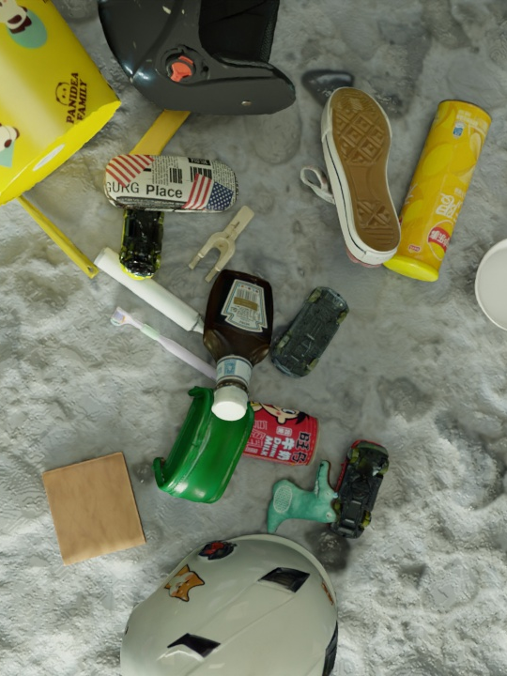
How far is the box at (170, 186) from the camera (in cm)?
102.3
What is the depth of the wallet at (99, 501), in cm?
102.3
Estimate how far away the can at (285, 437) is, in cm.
102.8
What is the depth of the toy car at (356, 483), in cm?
105.0
